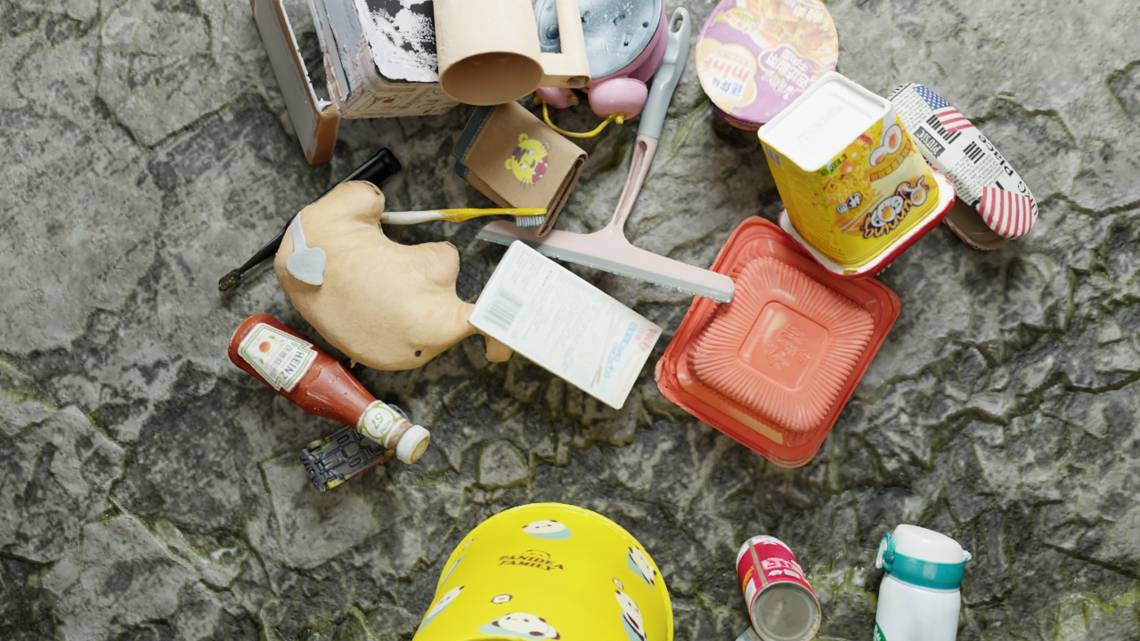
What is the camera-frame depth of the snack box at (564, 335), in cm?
72.5
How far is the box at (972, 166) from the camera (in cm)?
68.5
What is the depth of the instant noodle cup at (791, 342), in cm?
70.7
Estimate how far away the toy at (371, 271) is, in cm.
74.2
